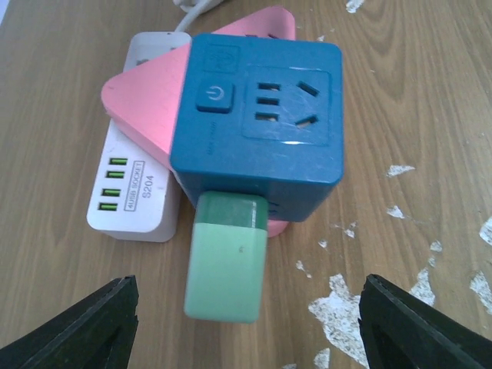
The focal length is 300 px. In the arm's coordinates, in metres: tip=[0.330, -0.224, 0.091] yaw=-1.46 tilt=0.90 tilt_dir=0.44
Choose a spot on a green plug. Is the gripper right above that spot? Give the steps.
Green plug: at (224, 284)
Spot straight below the gripper: (254, 296)
Error right in the picture ≈ -0.009 m
Error up in the picture ≈ 0.004 m
Picture right, in the arm's axes = (cos(yaw), sin(yaw)) = (cos(-1.46), sin(-1.46)) = (0.111, -0.994)
Picture up, in the arm's axes = (-sin(yaw), cos(yaw)) = (0.994, 0.111)
Move = error right × picture right + error up × picture up = -0.009 × (0.111, -0.994) + 0.004 × (0.994, 0.111) = (0.003, 0.009) m
Target = tip + move = (0.330, -0.224) + (0.003, 0.009) = (0.333, -0.215) m
Length of the move = √(0.003² + 0.009²) = 0.009 m
Lined up (within 0.02 m)? 0.009 < 0.02, so yes
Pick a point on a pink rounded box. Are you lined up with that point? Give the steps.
Pink rounded box: at (141, 98)
Spot straight below the gripper: (254, 296)
Error right in the picture ≈ -0.073 m
Error up in the picture ≈ 0.114 m
Picture right, in the arm's axes = (cos(yaw), sin(yaw)) = (cos(-1.46), sin(-1.46)) = (0.111, -0.994)
Picture up, in the arm's axes = (-sin(yaw), cos(yaw)) = (0.994, 0.111)
Move = error right × picture right + error up × picture up = -0.073 × (0.111, -0.994) + 0.114 × (0.994, 0.111) = (0.105, 0.085) m
Target = tip + move = (0.330, -0.224) + (0.105, 0.085) = (0.435, -0.139) m
Length of the move = √(0.105² + 0.085²) = 0.135 m
Lined up (within 0.02 m)? 0.135 ≥ 0.02, so no
